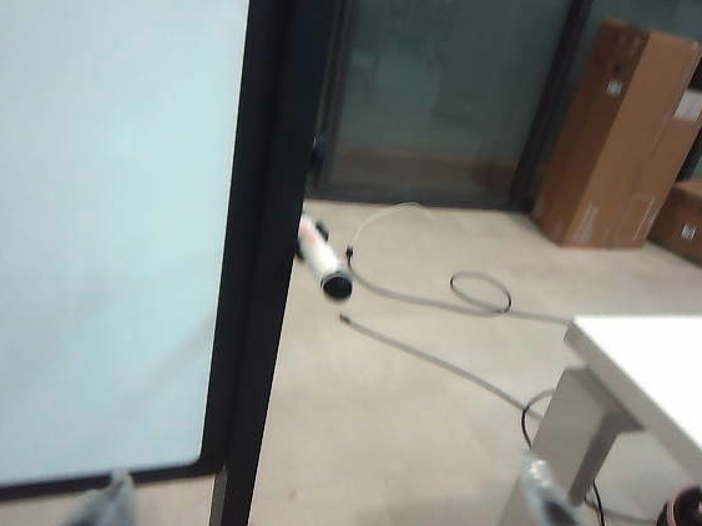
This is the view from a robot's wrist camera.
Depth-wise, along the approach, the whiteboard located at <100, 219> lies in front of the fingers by 18.9cm.
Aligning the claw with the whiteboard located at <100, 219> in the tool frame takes 13.4cm left and 4.6cm down.
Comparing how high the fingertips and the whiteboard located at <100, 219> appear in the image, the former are lower.
